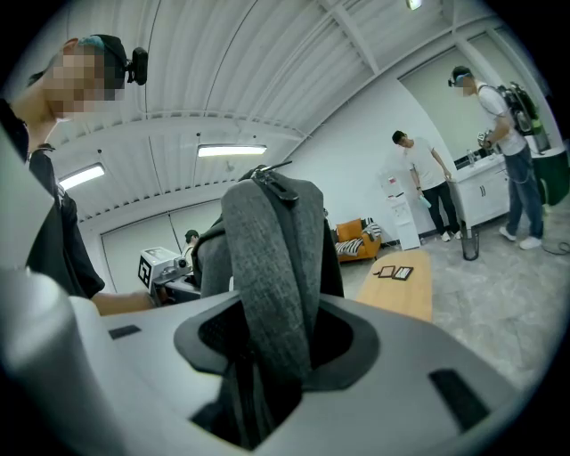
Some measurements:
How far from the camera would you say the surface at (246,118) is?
1.60 metres

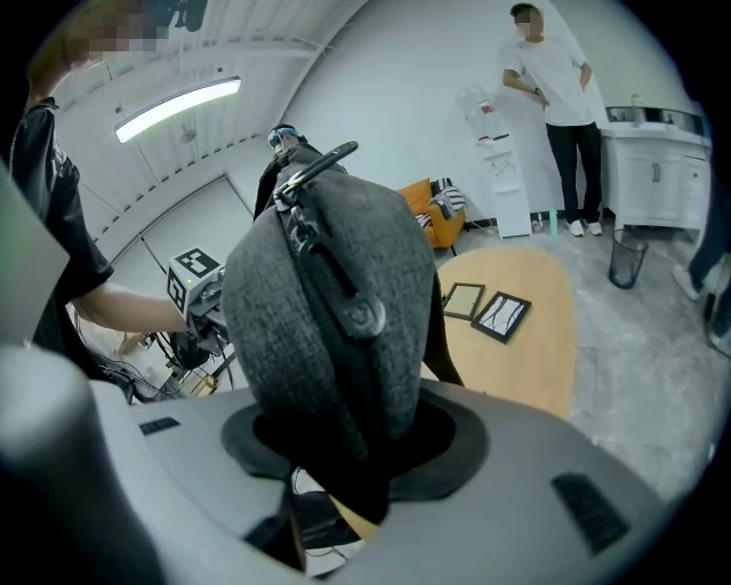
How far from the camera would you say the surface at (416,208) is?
1.66 metres

